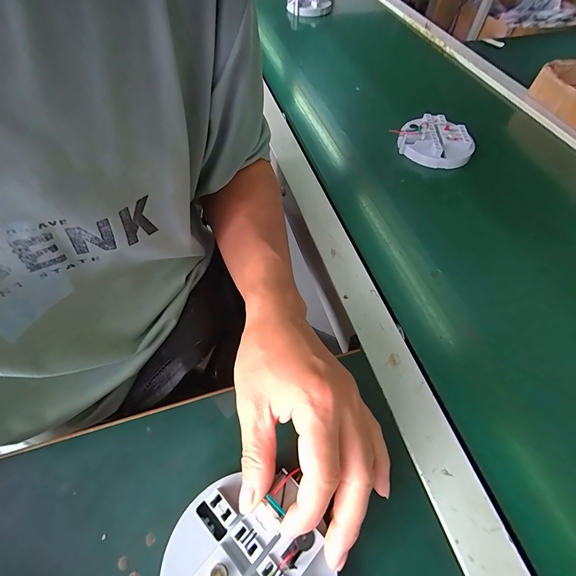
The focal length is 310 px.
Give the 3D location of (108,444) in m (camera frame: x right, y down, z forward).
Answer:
(-0.134, 0.118, 0.234)

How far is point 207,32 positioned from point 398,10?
81.2cm

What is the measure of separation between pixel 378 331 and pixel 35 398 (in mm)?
285

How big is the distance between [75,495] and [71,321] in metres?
0.122

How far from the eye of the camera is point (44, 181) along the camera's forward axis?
15.6 centimetres

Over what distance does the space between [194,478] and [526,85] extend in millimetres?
766

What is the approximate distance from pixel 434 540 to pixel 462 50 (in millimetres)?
816

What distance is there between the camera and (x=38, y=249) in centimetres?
18.3

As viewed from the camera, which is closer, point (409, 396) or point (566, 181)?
point (409, 396)

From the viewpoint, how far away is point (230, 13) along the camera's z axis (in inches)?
7.36

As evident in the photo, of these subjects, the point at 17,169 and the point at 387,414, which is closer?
the point at 17,169

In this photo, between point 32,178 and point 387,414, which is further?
point 387,414

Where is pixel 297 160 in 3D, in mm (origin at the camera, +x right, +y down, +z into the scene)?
(13, -175, 427)

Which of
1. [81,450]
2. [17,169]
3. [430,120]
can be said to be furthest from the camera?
[430,120]

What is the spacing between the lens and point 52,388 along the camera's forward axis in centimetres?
24.5

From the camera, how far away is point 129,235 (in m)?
0.218

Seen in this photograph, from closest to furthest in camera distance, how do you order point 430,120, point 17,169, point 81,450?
point 17,169, point 81,450, point 430,120

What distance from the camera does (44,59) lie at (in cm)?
13.3

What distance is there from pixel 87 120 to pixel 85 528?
0.833 feet

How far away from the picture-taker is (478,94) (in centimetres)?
60.5

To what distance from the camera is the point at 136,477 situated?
0.224 metres

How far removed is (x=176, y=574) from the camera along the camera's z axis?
186 mm

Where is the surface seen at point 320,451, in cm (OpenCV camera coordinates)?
(1.9, 9.3, 17.7)
